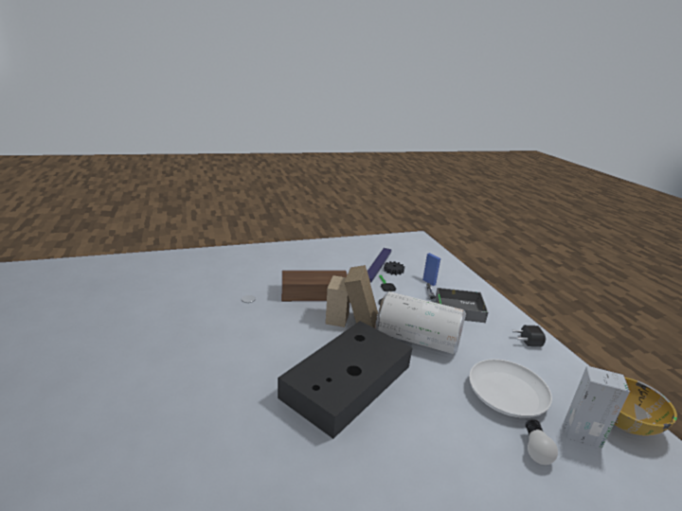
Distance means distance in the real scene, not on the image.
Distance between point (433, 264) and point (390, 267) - 3.5 in
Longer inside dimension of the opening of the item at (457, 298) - 2.9 in
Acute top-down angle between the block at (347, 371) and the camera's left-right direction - 51°
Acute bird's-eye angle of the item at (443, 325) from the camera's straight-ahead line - 71°
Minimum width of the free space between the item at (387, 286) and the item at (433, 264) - 2.6 in
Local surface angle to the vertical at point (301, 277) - 90°
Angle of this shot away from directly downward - 64°
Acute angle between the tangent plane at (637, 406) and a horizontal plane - 48°
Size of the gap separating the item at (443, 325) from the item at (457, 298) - 1.7 in
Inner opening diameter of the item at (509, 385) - 3.9 in
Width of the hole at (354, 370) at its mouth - 0.8 in
